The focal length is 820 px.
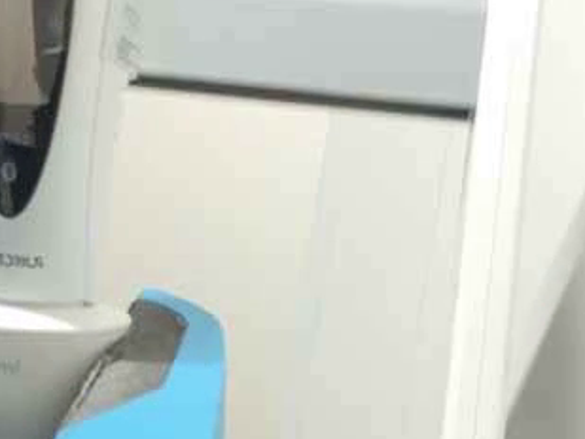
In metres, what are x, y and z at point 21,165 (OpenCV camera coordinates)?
(-0.035, -0.007, 0.106)

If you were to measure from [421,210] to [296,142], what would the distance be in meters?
0.679

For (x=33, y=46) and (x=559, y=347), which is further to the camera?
(x=559, y=347)

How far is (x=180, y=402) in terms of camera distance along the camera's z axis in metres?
0.094

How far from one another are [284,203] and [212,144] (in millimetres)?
130

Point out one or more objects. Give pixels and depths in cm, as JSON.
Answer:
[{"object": "pipette", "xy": [50, 29], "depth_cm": 10.2}]

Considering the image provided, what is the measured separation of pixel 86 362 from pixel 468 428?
196 millimetres

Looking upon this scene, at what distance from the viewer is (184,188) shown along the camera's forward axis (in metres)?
1.148

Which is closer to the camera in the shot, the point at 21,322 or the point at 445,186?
the point at 21,322

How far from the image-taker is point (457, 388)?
0.280 m

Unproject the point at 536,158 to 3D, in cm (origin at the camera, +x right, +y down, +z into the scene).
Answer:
(11.6, -2.9, 39.1)

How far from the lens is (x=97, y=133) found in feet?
0.354

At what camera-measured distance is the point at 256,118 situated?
45.03 inches

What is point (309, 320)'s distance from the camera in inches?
22.80

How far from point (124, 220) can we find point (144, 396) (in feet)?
3.558

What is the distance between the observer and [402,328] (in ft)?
1.514

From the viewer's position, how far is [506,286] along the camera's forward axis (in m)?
0.286

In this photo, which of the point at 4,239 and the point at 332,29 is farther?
the point at 332,29
